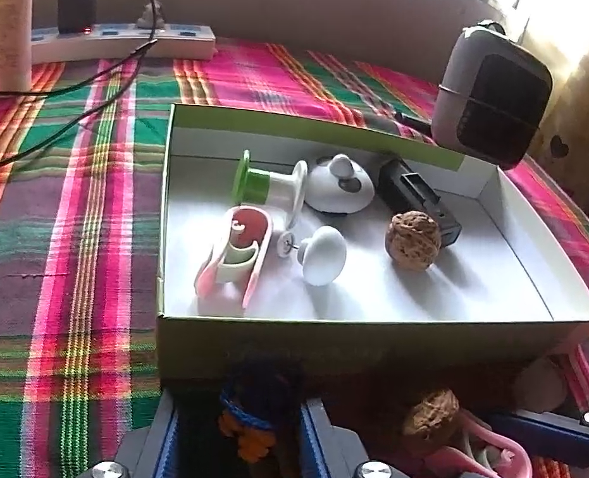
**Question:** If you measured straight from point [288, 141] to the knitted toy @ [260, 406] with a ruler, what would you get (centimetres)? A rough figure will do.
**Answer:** 16 cm.

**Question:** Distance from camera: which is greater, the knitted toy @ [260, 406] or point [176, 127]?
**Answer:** Point [176, 127].

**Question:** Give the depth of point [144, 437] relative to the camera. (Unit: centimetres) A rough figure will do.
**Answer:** 8 cm.

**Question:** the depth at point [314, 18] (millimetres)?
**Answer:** 555 mm.

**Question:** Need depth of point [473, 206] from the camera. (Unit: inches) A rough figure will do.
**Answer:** 11 in.

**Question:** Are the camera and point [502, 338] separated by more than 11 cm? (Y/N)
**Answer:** Y.

